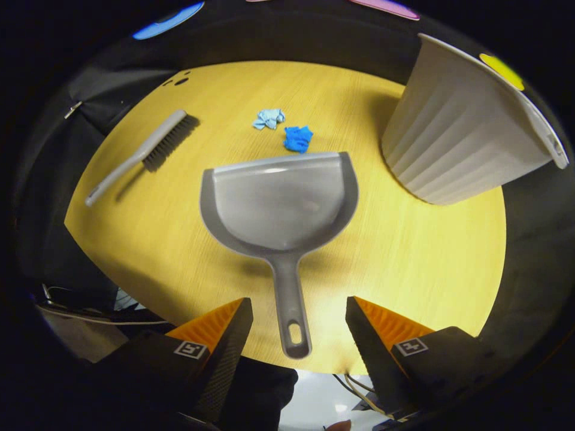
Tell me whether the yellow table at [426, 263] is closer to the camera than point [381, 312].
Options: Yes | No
No
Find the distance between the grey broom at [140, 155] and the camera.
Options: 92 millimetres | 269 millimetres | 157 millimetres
269 millimetres
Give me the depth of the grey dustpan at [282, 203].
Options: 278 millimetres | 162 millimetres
278 millimetres
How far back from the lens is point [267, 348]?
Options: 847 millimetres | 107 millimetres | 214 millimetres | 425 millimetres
214 millimetres
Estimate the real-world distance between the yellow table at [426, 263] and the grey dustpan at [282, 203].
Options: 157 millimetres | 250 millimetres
250 millimetres
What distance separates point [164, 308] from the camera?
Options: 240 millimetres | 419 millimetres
240 millimetres
